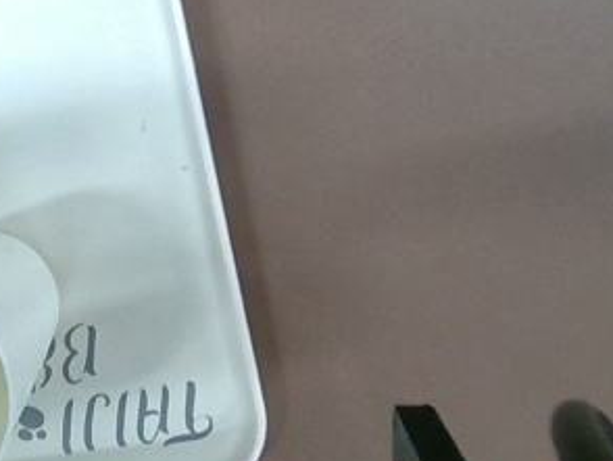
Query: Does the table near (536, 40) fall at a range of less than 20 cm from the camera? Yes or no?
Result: No.
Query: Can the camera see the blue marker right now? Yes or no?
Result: No.
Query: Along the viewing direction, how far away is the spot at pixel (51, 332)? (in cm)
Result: About 30.0 cm.
